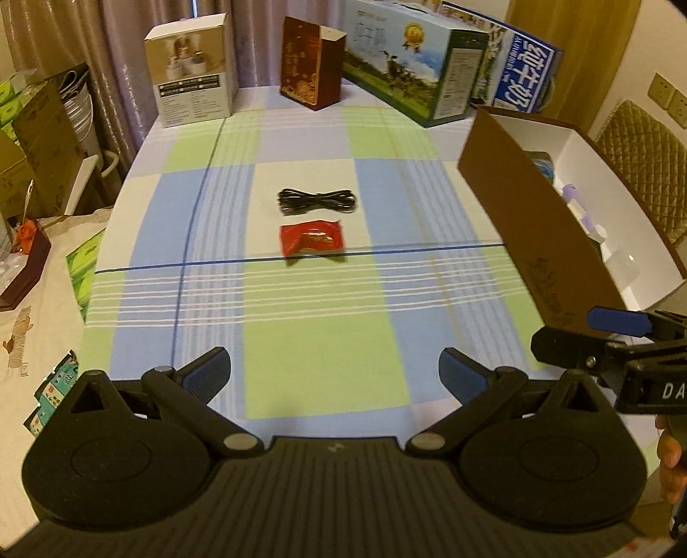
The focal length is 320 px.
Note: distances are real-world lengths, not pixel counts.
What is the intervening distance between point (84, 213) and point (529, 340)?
53.01 inches

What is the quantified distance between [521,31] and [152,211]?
2.333 ft

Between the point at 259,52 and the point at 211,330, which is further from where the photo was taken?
the point at 259,52

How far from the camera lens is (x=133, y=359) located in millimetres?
264

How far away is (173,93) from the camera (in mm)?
427

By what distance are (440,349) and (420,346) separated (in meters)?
0.021

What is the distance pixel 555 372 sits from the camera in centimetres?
28.3

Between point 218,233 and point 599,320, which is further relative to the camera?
point 218,233

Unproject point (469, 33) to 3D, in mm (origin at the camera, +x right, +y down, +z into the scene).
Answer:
(219, -390, 379)

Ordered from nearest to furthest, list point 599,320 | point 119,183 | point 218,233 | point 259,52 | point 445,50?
point 599,320, point 218,233, point 445,50, point 259,52, point 119,183

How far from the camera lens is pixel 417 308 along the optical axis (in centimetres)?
32.4

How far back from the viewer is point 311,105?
52.4 cm

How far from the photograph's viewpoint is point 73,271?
1.649 ft

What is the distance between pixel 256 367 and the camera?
0.276m

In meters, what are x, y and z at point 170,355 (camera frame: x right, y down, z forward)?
(-0.159, 0.080, 0.273)

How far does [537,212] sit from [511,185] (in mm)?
57

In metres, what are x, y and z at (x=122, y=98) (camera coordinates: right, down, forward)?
(-0.986, -0.809, 1.074)

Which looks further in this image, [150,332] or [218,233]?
[218,233]

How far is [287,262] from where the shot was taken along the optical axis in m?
0.345

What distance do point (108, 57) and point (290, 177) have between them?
130.4cm

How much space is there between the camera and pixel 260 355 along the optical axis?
283 millimetres

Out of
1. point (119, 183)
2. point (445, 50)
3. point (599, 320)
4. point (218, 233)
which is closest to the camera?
point (599, 320)

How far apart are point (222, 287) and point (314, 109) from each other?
1.246 ft
